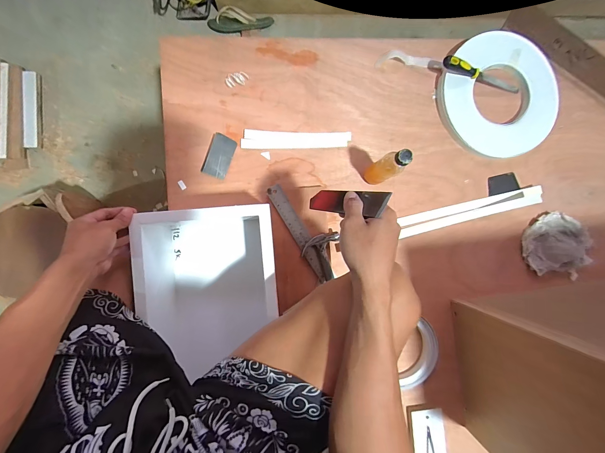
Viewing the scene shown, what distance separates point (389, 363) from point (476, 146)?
67.7 centimetres

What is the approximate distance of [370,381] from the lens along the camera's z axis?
28.6 centimetres

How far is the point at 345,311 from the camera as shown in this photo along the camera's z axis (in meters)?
0.348

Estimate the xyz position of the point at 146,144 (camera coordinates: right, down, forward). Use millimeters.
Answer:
(-651, -344, 1107)

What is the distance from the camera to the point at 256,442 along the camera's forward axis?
32.4cm

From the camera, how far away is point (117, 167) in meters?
1.071

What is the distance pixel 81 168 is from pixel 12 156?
222mm

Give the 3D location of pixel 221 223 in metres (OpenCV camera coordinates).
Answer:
(-0.193, -0.008, 0.634)

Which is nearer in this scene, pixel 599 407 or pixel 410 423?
pixel 599 407

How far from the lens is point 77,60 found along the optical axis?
1.078 m

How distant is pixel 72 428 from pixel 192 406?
0.150 metres

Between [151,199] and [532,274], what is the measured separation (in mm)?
1356

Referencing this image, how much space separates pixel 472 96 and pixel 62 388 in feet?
3.413

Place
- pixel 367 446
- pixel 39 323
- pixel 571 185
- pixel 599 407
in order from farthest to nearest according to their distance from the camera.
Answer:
pixel 571 185 → pixel 599 407 → pixel 39 323 → pixel 367 446

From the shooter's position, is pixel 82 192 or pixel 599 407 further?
pixel 82 192

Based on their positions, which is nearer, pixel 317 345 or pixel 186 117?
pixel 317 345

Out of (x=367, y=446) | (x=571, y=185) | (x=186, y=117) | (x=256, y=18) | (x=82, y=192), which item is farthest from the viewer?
(x=256, y=18)

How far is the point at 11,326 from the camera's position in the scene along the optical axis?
285mm

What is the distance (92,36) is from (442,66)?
1.337 m

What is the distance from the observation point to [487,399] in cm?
61.2

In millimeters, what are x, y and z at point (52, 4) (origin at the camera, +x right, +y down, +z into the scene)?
(-1017, -906, 1079)

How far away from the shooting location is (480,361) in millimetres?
623

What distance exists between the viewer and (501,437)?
586mm
